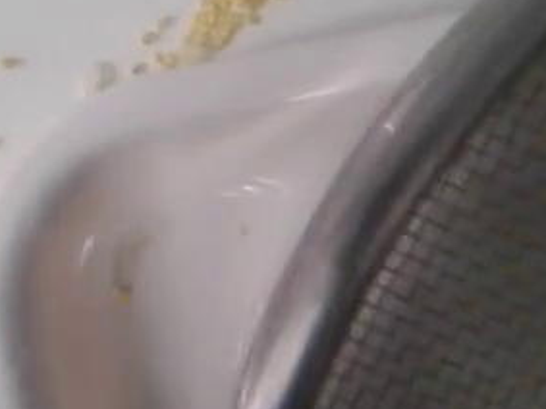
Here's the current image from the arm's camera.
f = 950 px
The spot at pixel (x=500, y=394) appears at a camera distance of 130mm.
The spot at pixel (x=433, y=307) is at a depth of 127mm.
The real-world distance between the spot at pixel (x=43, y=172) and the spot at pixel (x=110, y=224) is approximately 12mm.
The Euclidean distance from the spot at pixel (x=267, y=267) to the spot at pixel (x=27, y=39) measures 47mm.
